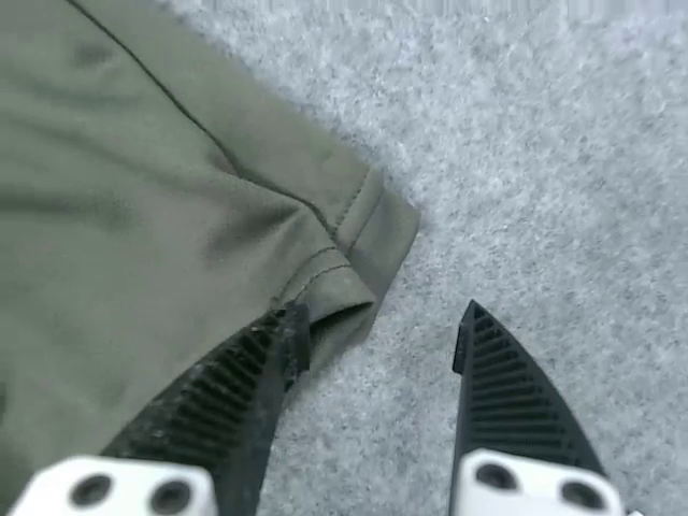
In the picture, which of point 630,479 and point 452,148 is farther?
point 630,479

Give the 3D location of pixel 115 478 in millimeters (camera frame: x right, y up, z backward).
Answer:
(-33, -34, -72)

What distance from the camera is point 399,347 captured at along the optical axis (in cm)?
18.3

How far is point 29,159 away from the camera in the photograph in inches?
5.90

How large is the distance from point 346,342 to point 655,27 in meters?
0.151

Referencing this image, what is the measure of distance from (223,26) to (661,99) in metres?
0.149

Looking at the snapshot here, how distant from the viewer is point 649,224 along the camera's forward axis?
0.179m

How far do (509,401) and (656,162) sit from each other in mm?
128

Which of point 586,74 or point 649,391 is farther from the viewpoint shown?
point 649,391

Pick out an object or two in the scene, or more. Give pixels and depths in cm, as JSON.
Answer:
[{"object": "olive shirt", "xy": [140, 194], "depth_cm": 15.4}]

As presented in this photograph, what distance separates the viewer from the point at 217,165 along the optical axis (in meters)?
0.151

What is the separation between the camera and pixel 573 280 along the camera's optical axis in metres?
0.182

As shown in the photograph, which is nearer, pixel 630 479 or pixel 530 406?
pixel 530 406

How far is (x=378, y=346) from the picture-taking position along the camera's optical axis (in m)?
0.182

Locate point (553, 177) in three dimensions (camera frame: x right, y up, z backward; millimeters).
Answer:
(75, 26, -172)

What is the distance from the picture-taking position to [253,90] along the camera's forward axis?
0.496ft

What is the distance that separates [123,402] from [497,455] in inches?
5.23

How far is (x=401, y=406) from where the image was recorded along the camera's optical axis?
188 millimetres
